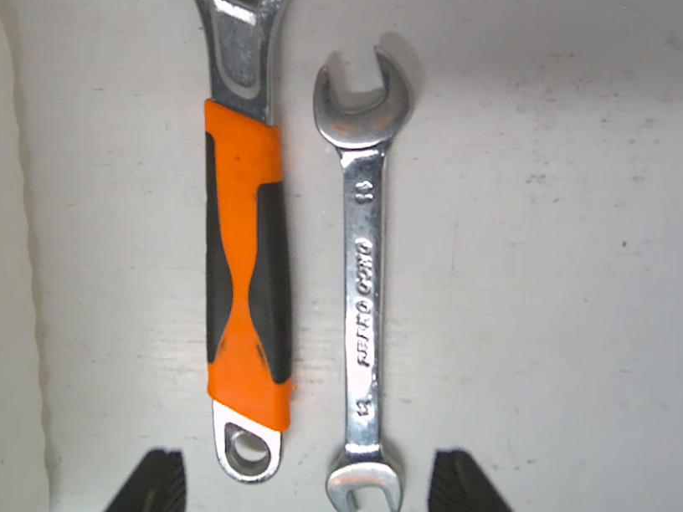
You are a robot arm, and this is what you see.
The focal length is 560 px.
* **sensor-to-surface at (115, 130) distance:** 18cm
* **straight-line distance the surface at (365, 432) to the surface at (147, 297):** 9cm
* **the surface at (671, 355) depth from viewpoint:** 19cm
